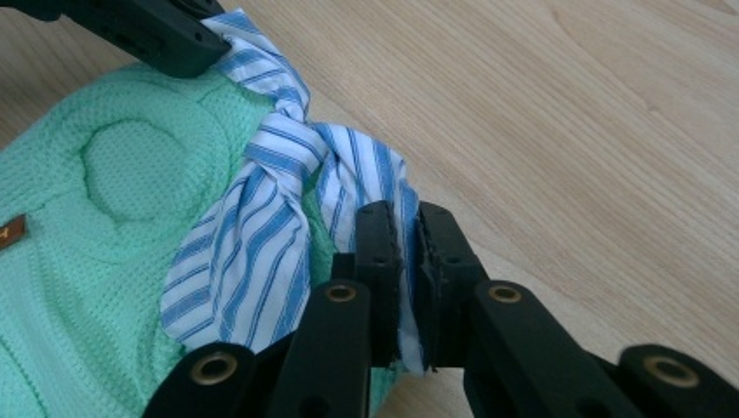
From the viewpoint of this photo, the spot at (182, 260) is 0.097 m away.
From the camera's viewpoint, the farther of the spot at (241, 326) and the spot at (108, 195) is the spot at (108, 195).
The estimated depth of the spot at (657, 262) from the camera is 0.129 m.
Seen from the camera, the spot at (279, 75) lies at a depth of 0.125 m.
The spot at (105, 229) lies at a distance from the spot at (30, 220) of about 0.030 m.
The spot at (30, 220) lies at roughly 0.136 m from the camera.
Measured from the camera, the spot at (105, 229) is 0.132 m away.
